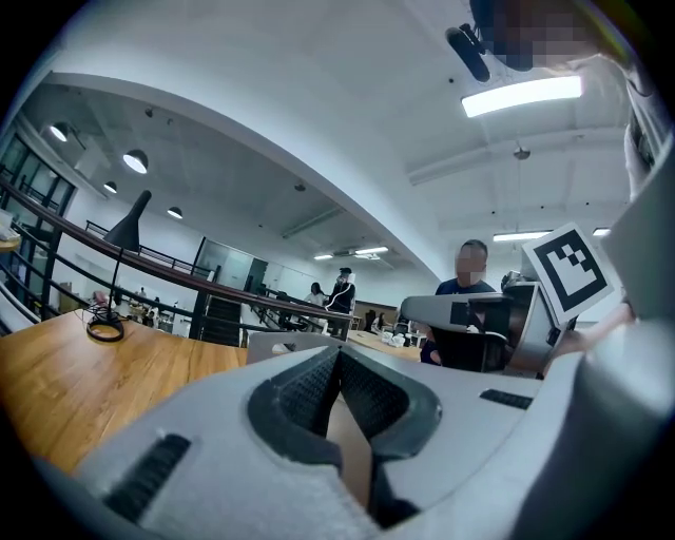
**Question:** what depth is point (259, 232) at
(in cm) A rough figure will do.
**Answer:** Somewhere near 576 centimetres.

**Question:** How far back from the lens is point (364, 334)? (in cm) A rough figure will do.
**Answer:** Estimated at 215 centimetres.

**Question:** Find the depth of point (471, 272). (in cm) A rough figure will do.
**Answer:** The camera is 85 centimetres from point (471, 272).

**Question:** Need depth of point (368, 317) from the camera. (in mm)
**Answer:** 4967 millimetres, roughly.

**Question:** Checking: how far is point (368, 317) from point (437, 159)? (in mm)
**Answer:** They're about 4502 millimetres apart.

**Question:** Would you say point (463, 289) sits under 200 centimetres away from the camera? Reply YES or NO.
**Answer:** YES

